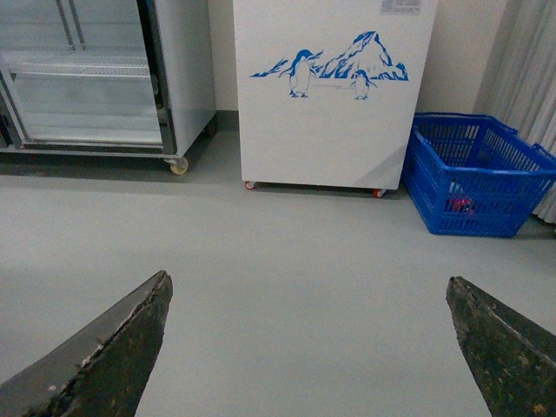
Operator: dist point (x=110, y=320) to point (x=476, y=368)? Report lengths in centimetres.
Robot: 8.9 cm
Operator: How far from point (x=131, y=361) is point (x=344, y=90)? Report lengths in centimetres.
Robot: 99.3 cm
Operator: How far back from the lens is point (x=395, y=43)? Report lengths in centimetres.
Robot: 89.4 cm
Operator: What distance separates point (x=110, y=320) from the camera? Report lengths in centimetres.
Robot: 7.7 cm
